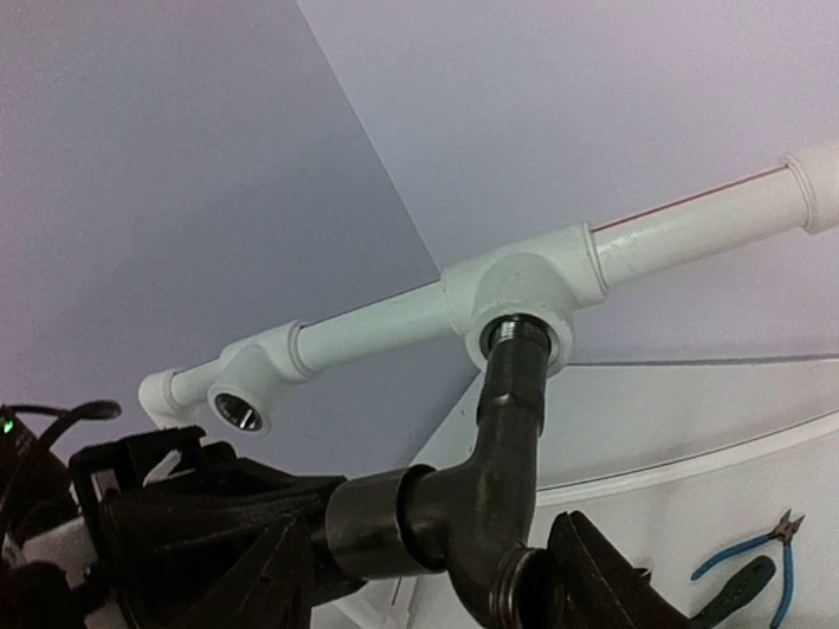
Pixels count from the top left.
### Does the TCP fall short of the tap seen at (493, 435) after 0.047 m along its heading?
nope

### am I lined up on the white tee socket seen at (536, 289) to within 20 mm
nope

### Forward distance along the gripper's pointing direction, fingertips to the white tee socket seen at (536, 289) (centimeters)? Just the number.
9.0

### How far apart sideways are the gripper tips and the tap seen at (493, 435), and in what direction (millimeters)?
16 right

